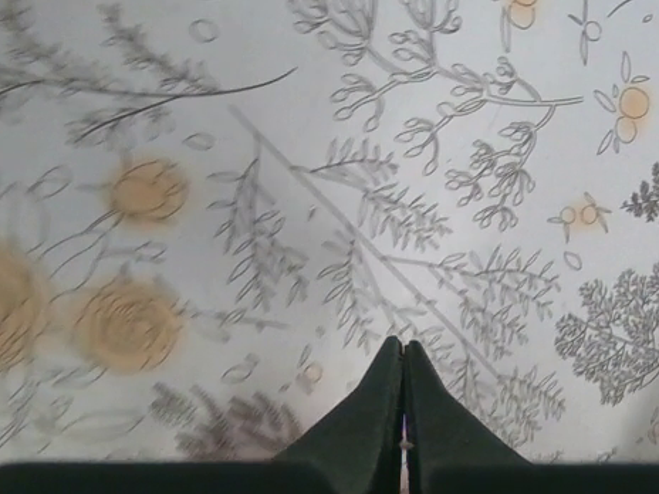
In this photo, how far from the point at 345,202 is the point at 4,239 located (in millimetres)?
94

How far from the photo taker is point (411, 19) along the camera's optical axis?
19.0 centimetres

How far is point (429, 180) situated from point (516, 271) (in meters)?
0.046

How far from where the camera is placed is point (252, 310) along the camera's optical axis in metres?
0.192

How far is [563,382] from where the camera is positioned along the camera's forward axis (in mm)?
218

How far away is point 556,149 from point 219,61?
113 mm

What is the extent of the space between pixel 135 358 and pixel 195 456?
0.119 ft

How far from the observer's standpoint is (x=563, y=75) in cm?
20.3

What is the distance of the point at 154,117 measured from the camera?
180mm

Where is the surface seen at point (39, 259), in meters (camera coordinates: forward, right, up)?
(0.179, -0.078, -0.004)

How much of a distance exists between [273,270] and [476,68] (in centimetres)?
9.2

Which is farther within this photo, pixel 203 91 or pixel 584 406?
pixel 584 406

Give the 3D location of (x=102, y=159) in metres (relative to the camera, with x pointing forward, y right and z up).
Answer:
(0.178, -0.061, 0.024)

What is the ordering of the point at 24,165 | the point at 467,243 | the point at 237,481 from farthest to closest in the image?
the point at 467,243
the point at 24,165
the point at 237,481

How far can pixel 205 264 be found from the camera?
187 millimetres

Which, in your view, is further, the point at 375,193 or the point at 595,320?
the point at 595,320

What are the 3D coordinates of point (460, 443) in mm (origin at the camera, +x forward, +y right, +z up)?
(82, 18, -27)

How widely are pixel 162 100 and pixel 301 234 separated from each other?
5.4cm

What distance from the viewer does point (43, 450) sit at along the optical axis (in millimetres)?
185

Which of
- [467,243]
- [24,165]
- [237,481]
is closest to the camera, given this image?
[237,481]

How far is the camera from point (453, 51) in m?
0.194

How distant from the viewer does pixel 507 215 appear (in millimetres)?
205
